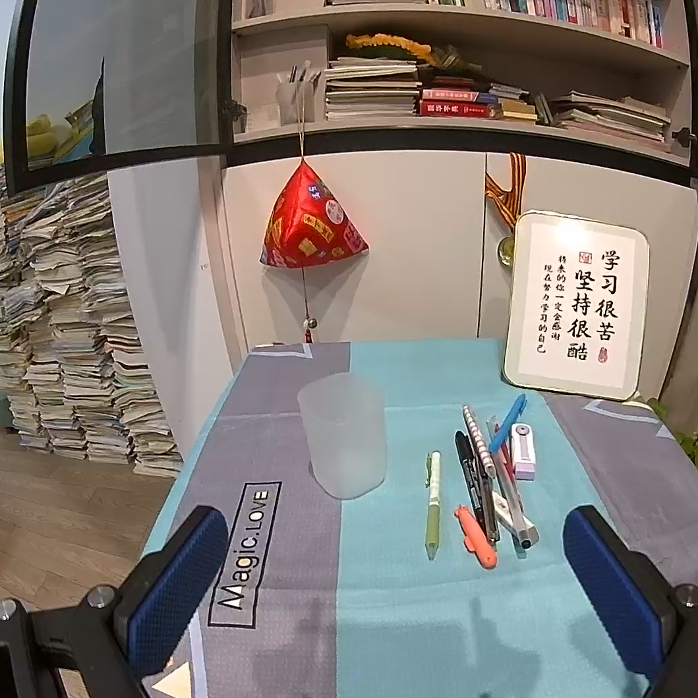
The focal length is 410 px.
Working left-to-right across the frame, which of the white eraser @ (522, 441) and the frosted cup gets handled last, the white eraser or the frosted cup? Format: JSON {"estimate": "the white eraser"}
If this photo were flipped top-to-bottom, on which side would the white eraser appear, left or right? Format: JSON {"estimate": "right"}
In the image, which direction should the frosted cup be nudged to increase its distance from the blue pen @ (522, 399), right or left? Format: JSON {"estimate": "left"}
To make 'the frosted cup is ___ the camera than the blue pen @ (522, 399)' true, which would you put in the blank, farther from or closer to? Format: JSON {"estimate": "closer to"}
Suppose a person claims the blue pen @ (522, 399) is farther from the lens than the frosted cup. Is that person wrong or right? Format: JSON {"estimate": "right"}
